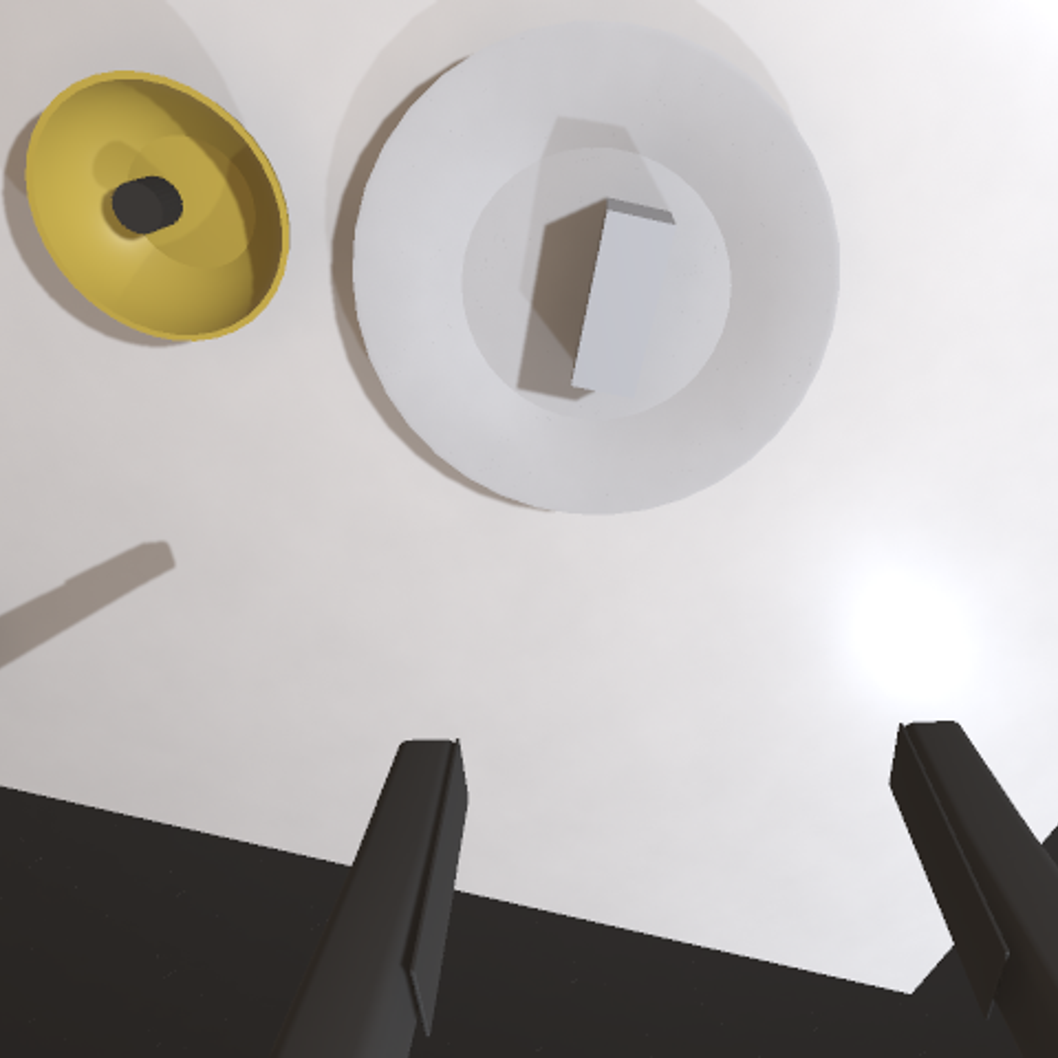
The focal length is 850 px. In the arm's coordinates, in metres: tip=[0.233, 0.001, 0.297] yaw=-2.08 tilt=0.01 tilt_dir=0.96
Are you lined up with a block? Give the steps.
Block: at (622, 296)
Going straight down, the gripper lands at: (631, 315)
Offset right in the picture ≈ -0.004 m
Offset up in the picture ≈ 0.008 m
Picture right, in the arm's axes = (cos(yaw), sin(yaw)) = (cos(-2.08), sin(-2.08)) = (-0.487, -0.873)
Picture up, in the arm's axes = (-sin(yaw), cos(yaw)) = (0.873, -0.487)
Move = offset right * picture right + offset up * picture up = -0.004 * (-0.487, -0.873) + 0.008 * (0.873, -0.487) = (0.009, 0.000) m
New position = tip + move = (0.233, 0.001) + (0.009, 0.000) = (0.242, 0.001) m
Length of the move = sqrt(0.009^2 + 0.000^2) = 0.009 m
Lined up (within 0.02 m)? 0.009 < 0.02, so yes
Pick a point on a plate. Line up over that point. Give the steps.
Plate: at (521, 252)
Going straight down, the gripper lands at: (631, 315)
Offset right in the picture ≈ -0.052 m
Offset up in the picture ≈ 0.023 m
Picture right, in the arm's axes = (cos(yaw), sin(yaw)) = (cos(-2.08), sin(-2.08)) = (-0.487, -0.873)
Picture up, in the arm's axes = (-sin(yaw), cos(yaw)) = (0.873, -0.487)
Move = offset right * picture right + offset up * picture up = -0.052 * (-0.487, -0.873) + 0.023 * (0.873, -0.487) = (0.045, 0.034) m
New position = tip + move = (0.233, 0.001) + (0.045, 0.034) = (0.278, 0.035) m
Length of the move = sqrt(0.045^2 + 0.034^2) = 0.056 m
Lined up before the move (within 0.02 m)? 0.056 >= 0.02, so no
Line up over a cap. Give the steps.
Cap: at (146, 203)
Going straight down, the gripper lands at: (631, 315)
Offset right in the picture ≈ -0.218 m
Offset up in the picture ≈ 0.056 m
Picture right, in the arm's axes = (cos(yaw), sin(yaw)) = (cos(-2.08), sin(-2.08)) = (-0.487, -0.873)
Picture up, in the arm's axes = (-sin(yaw), cos(yaw)) = (0.873, -0.487)
Move = offset right * picture right + offset up * picture up = -0.218 * (-0.487, -0.873) + 0.056 * (0.873, -0.487) = (0.155, 0.163) m
New position = tip + move = (0.233, 0.001) + (0.155, 0.163) = (0.388, 0.164) m
Length of the move = sqrt(0.155^2 + 0.163^2) = 0.225 m
Lined up before the move (within 0.02 m)? 0.225 >= 0.02, so no
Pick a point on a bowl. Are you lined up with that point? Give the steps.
Bowl: at (188, 256)
Going straight down, the gripper lands at: (631, 315)
Offset right in the picture ≈ -0.215 m
Offset up in the picture ≈ 0.029 m
Picture right, in the arm's axes = (cos(yaw), sin(yaw)) = (cos(-2.08), sin(-2.08)) = (-0.487, -0.873)
Picture up, in the arm's axes = (-sin(yaw), cos(yaw)) = (0.873, -0.487)
Move = offset right * picture right + offset up * picture up = -0.215 * (-0.487, -0.873) + 0.029 * (0.873, -0.487) = (0.130, 0.174) m
New position = tip + move = (0.233, 0.001) + (0.130, 0.174) = (0.363, 0.175) m
Length of the move = sqrt(0.130^2 + 0.174^2) = 0.217 m
Lined up (within 0.02 m)? 0.217 >= 0.02, so no
